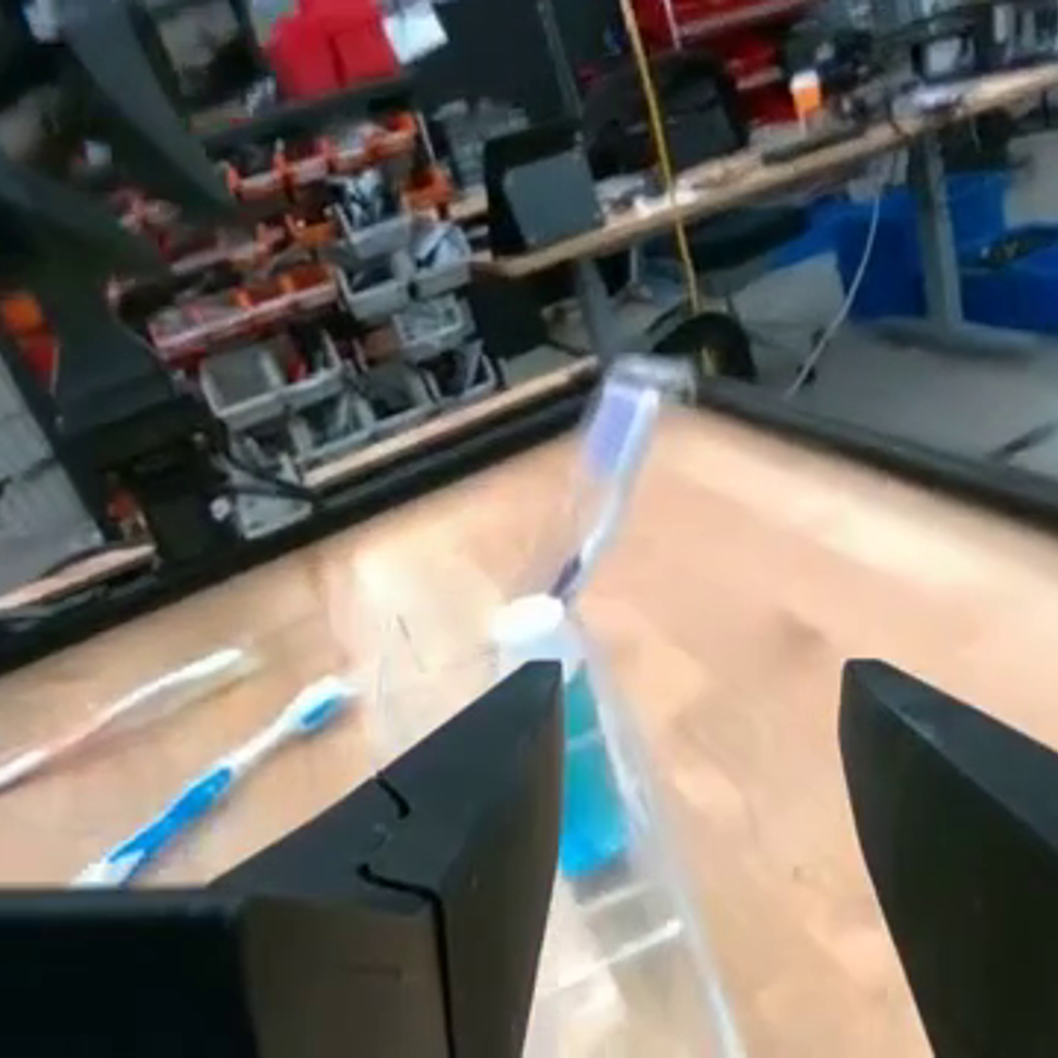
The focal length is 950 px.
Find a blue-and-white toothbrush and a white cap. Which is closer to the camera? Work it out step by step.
Blue-and-white toothbrush: at (327, 695), depth: about 45.5 cm
White cap: at (530, 630), depth: about 28.9 cm
Depths: 28.9 < 45.5
Closer: white cap
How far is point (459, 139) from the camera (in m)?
3.661
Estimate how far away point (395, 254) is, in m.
2.121
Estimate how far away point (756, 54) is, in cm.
451.9
